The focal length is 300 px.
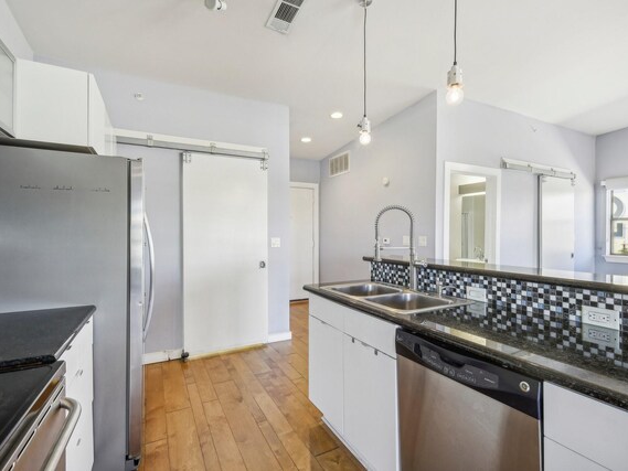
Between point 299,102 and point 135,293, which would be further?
point 299,102

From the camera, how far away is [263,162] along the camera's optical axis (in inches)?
133

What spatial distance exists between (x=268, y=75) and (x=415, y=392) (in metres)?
2.85

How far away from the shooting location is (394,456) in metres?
1.35

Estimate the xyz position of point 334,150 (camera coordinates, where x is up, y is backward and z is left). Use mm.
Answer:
(1461, -5124, -359)

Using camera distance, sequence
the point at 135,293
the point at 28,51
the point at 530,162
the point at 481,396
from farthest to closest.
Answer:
the point at 530,162 → the point at 28,51 → the point at 135,293 → the point at 481,396

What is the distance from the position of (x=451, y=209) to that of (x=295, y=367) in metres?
3.52

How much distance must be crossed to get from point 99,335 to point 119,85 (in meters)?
2.43

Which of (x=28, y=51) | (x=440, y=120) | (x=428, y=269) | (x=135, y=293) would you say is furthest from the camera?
(x=440, y=120)

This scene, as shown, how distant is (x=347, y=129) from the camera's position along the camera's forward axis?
426cm

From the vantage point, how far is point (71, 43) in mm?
2352

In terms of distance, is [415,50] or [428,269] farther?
[415,50]

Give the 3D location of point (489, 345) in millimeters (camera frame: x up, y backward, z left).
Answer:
(-372, -1006, -592)

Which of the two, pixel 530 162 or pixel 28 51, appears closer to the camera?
pixel 28 51

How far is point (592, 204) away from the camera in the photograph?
474cm

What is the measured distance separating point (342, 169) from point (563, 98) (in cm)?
289

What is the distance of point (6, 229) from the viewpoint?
1.34 m

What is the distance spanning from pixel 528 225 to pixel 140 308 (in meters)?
4.43

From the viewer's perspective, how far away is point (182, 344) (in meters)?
3.03

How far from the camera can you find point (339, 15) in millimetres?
2095

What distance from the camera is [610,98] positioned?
357 centimetres

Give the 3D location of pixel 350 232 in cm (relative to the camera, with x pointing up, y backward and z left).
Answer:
(5, -475, -58)

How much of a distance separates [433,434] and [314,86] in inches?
119
